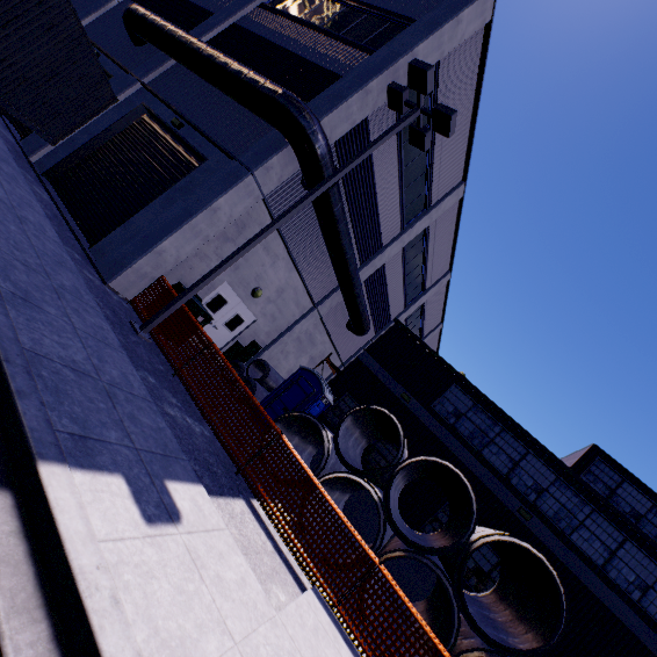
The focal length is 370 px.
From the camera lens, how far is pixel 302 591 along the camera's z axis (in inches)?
246

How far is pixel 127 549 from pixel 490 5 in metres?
17.1

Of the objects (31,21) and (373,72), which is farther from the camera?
(373,72)

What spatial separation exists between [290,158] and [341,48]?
4.90 metres

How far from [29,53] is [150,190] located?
15.9 ft

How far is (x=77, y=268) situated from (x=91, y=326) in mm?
3340

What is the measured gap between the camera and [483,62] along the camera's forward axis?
14.1 m

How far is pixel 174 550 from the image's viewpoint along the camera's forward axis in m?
3.83

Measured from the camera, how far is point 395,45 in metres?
11.8

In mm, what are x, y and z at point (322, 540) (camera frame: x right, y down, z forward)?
(-127, 3944, 6847)

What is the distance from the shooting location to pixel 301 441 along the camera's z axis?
1331cm

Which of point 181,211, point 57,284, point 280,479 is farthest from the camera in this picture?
point 181,211

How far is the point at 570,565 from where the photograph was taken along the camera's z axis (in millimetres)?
12942

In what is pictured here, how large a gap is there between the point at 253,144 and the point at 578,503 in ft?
54.9

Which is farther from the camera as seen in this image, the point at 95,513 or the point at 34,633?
the point at 95,513

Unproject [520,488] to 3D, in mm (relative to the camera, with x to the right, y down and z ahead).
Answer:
(7370, 6147, 14367)

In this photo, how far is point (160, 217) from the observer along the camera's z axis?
10.5 metres

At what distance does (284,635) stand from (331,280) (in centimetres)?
1417

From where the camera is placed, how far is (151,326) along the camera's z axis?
9368mm

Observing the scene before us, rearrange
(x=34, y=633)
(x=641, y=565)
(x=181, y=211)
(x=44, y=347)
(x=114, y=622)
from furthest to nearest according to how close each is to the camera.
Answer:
(x=641, y=565), (x=181, y=211), (x=44, y=347), (x=114, y=622), (x=34, y=633)

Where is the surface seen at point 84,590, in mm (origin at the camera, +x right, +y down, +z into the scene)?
(-1747, 1870, 2583)

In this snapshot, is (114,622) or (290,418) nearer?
(114,622)

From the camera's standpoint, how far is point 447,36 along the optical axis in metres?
12.1
